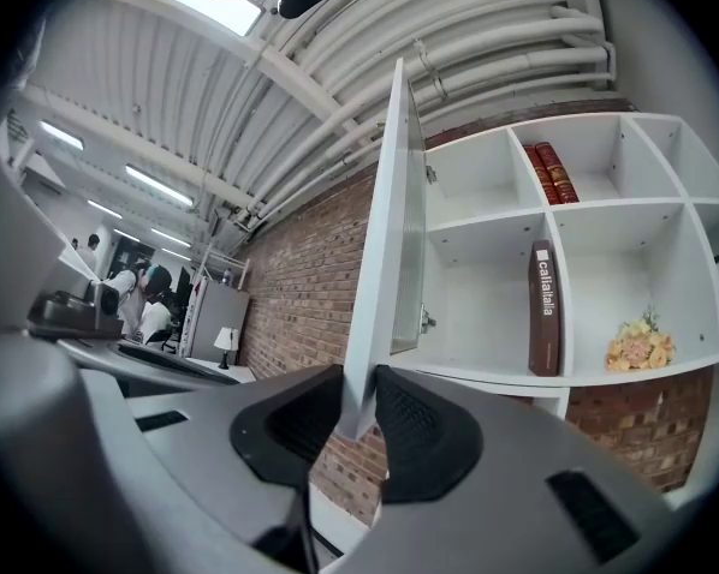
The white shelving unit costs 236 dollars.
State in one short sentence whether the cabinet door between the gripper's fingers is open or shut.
The cabinet door is open.
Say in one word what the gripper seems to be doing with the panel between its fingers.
Grasping
Distance of the point at pixel <382, 249> from the lens?
Roughly 0.11 meters.
is the spot at <301, 333> further away than 0.55 meters from cam
(Y/N)
Y.
I need to know which is nearer the camera, the spot at <319, 192> or the spot at <244, 229>.
The spot at <319, 192>.
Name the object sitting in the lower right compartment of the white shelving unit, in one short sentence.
It is a bunch of peach and yellow flowers.
Find out if the spot at <227, 192> is farther than 1 meter from the camera
(Y/N)
Y.
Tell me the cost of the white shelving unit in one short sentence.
The white shelving unit costs 236 dollars.
